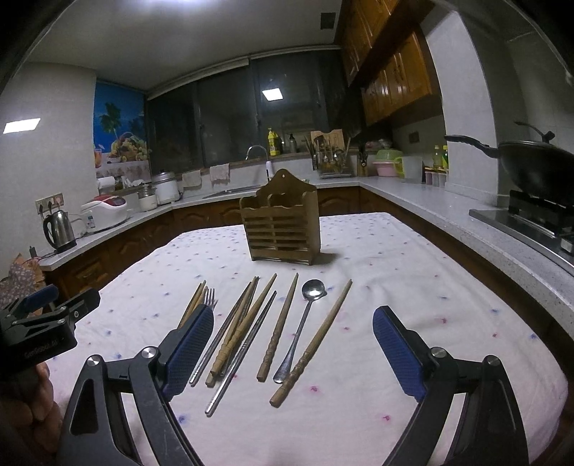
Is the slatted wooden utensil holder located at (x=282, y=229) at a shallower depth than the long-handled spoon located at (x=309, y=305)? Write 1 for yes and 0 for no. 0
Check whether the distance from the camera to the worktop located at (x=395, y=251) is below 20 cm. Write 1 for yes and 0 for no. 0
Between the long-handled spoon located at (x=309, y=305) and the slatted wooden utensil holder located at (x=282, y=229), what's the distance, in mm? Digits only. 171
